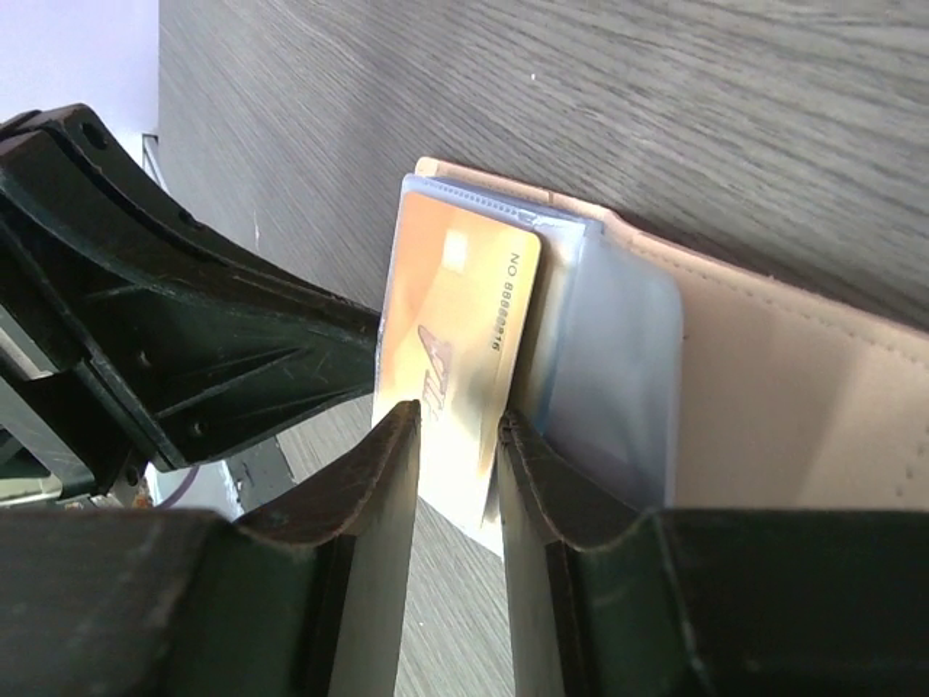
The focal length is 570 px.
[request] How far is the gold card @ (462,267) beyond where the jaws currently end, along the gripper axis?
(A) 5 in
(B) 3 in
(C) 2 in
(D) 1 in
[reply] (D)
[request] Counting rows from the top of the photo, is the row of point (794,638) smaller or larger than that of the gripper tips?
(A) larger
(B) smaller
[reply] (A)
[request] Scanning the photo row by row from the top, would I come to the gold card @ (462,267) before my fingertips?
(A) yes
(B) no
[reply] (A)
